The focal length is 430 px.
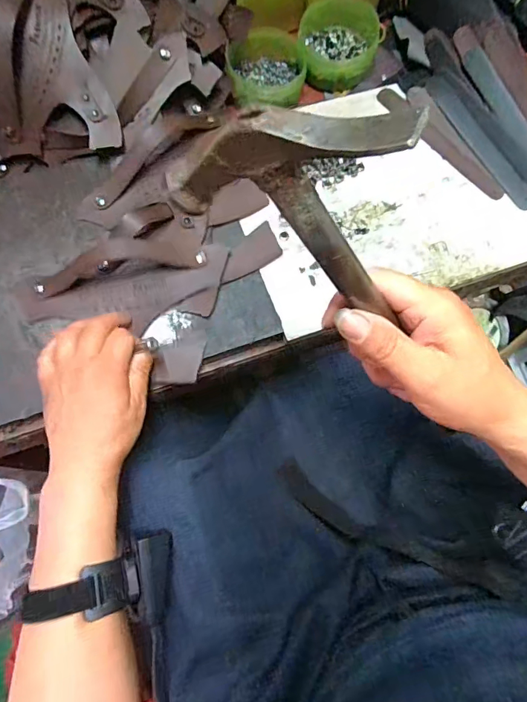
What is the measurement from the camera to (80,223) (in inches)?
18.66

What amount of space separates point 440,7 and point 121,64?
1.386 ft

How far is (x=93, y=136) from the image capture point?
472mm

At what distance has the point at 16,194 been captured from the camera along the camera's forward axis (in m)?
0.490

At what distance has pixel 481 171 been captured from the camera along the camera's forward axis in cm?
53.4

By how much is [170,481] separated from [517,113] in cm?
56.9

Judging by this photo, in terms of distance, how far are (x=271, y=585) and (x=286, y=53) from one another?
0.628 metres

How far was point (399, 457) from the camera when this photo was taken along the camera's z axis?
489 mm

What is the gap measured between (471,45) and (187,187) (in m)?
0.510

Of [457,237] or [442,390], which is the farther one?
[457,237]

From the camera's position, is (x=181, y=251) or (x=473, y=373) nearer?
(x=473, y=373)

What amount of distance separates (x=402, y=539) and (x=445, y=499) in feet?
0.194

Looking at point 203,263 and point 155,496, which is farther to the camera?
point 203,263

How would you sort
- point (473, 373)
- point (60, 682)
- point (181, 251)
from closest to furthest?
point (473, 373) → point (60, 682) → point (181, 251)

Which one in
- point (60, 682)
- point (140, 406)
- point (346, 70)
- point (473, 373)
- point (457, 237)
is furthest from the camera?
point (346, 70)

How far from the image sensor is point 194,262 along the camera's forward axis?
458mm

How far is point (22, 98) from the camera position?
0.462 m

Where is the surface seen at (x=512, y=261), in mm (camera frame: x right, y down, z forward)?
(284, -102, 495)

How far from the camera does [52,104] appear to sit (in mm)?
472

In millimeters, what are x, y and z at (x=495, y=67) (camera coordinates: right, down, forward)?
(276, -337, 516)

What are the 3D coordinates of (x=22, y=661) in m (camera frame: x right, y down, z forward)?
(-0.163, 0.211, 0.294)

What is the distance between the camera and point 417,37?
583 mm

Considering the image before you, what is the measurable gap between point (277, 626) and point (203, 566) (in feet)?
0.278
